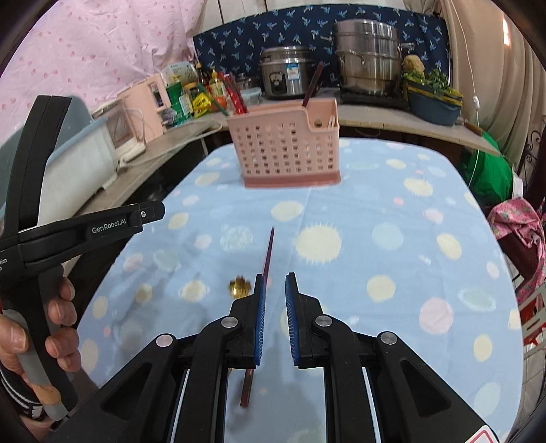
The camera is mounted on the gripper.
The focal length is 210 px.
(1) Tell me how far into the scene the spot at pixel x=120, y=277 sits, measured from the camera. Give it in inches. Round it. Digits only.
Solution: 11
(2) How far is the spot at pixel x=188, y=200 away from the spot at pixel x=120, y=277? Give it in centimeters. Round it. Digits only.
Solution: 21
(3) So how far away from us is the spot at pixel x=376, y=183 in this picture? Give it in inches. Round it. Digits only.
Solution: 14
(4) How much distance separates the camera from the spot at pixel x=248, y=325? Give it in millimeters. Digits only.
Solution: 79
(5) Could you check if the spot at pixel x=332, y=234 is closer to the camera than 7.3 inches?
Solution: no
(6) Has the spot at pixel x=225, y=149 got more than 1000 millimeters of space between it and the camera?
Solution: no
